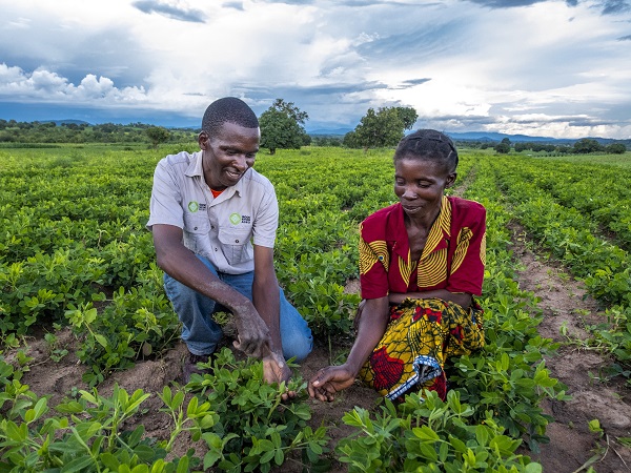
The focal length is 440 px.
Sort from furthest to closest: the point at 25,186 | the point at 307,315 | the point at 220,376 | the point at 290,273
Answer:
the point at 25,186, the point at 290,273, the point at 307,315, the point at 220,376

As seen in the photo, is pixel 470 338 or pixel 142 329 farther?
pixel 142 329

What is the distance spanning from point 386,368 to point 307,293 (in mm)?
1192

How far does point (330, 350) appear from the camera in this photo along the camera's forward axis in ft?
10.1

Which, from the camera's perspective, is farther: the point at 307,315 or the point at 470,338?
the point at 307,315

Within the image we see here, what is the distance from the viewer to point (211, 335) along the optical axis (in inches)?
115

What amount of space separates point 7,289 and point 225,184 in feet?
7.00

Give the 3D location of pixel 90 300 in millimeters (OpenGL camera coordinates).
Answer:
(-1944, -551, -3850)

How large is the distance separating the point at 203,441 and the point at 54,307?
1.89 meters

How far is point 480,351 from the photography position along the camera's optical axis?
263 centimetres

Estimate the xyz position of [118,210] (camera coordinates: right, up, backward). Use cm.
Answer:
(-325, 42, -733)

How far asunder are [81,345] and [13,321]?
0.89m

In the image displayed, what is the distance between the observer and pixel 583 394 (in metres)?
2.87

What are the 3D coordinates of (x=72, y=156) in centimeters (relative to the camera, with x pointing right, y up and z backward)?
(-1251, 414, -2286)

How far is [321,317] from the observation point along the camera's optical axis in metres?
3.25

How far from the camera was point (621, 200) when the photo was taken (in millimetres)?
10414

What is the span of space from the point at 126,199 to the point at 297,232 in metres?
5.38

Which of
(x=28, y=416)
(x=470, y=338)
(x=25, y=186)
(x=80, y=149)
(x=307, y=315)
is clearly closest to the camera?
(x=28, y=416)

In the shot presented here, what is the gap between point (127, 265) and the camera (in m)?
4.37

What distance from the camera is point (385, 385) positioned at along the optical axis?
2.41 meters

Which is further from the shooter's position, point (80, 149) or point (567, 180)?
point (80, 149)

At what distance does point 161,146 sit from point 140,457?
45.4m

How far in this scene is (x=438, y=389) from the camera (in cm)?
230
